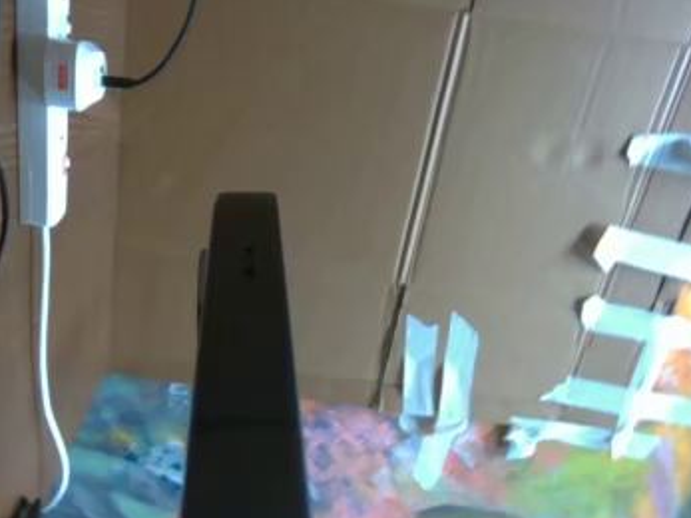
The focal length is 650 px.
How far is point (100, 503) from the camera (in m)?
1.18
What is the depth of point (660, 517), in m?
1.18
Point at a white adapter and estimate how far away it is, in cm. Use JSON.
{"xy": [58, 62], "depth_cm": 47.6}
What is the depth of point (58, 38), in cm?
47.6
